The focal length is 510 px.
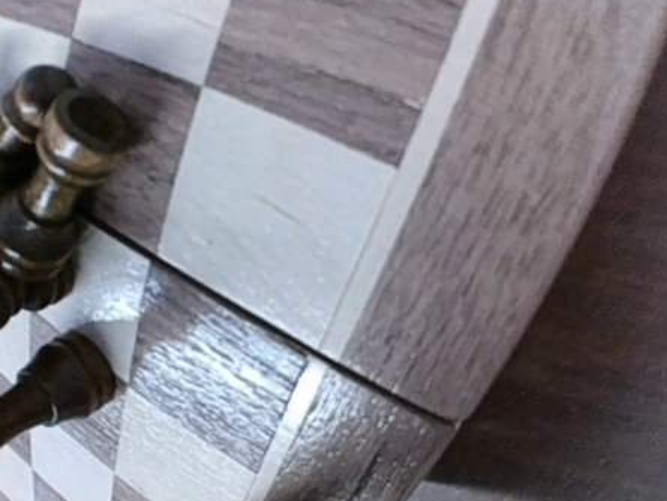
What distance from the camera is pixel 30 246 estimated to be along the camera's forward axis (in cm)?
8.2

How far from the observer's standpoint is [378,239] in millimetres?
68

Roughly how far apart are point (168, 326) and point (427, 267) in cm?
4.9

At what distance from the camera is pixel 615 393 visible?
0.083 metres

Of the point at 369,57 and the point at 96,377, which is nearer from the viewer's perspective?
the point at 369,57

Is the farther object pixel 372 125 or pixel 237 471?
pixel 237 471

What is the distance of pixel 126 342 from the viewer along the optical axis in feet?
0.311

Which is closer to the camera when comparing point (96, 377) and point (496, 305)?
point (496, 305)

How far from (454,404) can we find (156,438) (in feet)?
0.213

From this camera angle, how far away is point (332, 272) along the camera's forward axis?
0.237ft

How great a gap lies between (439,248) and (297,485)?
0.161ft

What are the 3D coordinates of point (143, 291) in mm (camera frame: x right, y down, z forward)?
(-35, 7, 89)

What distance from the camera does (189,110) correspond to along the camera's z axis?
75mm

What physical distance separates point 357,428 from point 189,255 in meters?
0.039

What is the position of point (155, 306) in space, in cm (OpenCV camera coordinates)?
(-3.3, 1.0, 8.9)

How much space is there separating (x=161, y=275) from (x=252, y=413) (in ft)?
0.095

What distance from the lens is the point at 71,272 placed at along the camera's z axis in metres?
0.096

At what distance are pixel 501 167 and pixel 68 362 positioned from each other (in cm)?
9.0

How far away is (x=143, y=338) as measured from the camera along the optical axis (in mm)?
92

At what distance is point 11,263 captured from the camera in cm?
8.2

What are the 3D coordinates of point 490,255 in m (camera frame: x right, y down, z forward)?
(0.020, 0.001, 0.064)
